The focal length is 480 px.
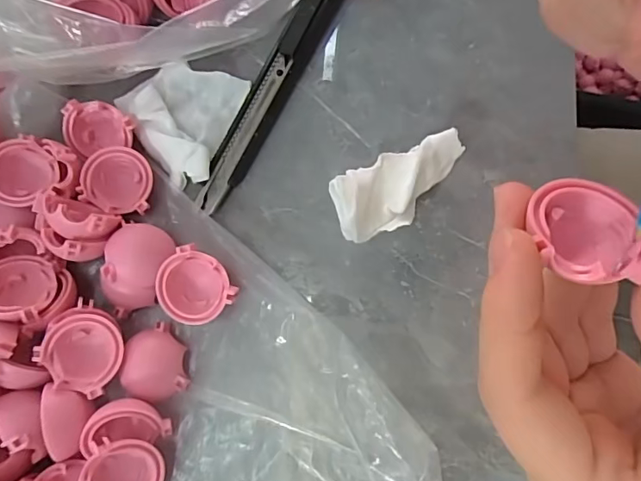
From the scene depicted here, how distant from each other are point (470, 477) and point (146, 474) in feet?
0.407

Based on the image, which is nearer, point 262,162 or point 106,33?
point 106,33

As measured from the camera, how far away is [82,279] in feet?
0.711

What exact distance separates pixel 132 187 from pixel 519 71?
0.589 ft

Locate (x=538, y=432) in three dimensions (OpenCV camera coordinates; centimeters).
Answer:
(5.2, 4.6, 11.6)

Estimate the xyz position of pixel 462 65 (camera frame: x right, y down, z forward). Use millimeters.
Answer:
(64, -79, 218)

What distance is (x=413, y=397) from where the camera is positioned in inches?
7.48

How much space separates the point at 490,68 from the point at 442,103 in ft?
0.087

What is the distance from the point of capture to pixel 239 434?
0.636 ft

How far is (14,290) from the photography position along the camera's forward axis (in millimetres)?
202

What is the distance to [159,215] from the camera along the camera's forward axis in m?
0.218

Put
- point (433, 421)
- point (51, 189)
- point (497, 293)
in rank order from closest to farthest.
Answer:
point (497, 293) → point (433, 421) → point (51, 189)

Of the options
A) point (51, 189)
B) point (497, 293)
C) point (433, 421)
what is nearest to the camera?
point (497, 293)

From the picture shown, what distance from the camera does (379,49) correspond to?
8.88 inches

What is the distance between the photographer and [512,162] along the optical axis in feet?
0.670

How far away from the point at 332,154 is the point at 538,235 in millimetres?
117

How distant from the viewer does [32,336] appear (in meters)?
0.195

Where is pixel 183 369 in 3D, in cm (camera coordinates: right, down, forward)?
(-5.7, 5.3, 19.8)

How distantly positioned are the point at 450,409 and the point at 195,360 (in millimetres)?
106

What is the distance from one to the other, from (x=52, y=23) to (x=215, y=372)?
153mm

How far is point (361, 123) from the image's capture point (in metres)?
0.219

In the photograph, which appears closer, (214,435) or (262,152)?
(214,435)
